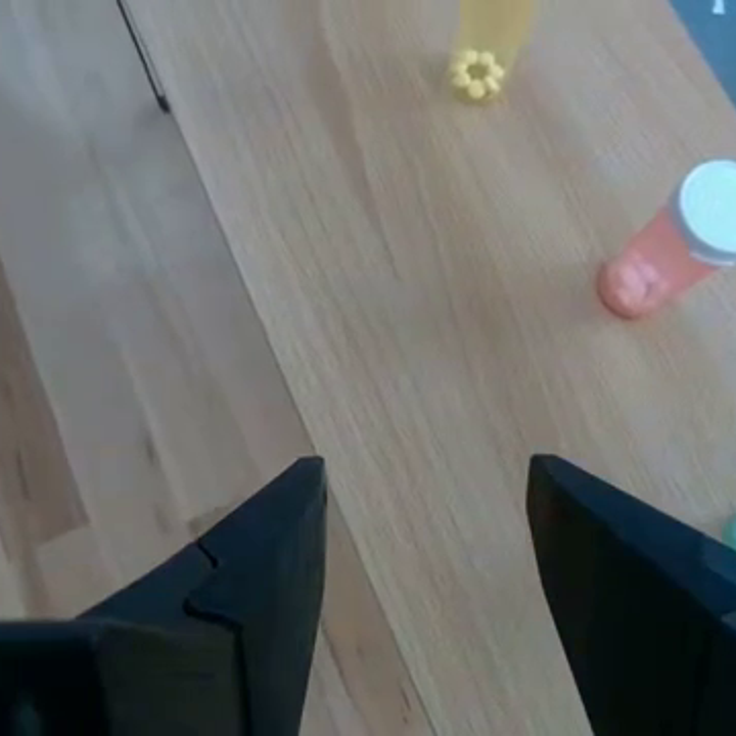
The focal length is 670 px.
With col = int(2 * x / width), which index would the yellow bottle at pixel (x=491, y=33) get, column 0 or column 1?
column 1
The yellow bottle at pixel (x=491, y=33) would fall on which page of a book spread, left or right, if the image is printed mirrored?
left
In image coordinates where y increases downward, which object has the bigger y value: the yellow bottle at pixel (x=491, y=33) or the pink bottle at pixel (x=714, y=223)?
the pink bottle
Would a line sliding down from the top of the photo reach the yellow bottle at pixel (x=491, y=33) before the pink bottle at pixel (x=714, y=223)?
yes
